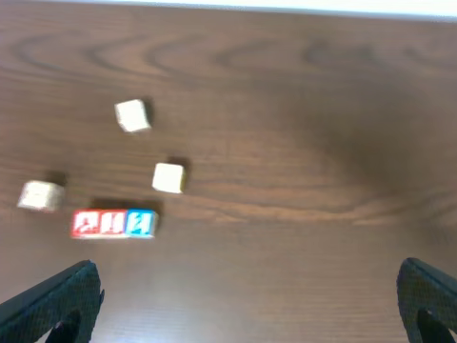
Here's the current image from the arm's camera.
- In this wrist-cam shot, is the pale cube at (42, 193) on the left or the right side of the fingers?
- Left.
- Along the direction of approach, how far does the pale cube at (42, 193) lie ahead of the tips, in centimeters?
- Around 25.2 centimeters.
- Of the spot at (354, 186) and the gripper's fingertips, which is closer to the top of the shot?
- The spot at (354, 186).
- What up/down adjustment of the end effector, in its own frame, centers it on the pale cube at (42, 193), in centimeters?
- Down by 10.9 centimeters.
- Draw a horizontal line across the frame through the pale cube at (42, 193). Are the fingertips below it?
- Yes.
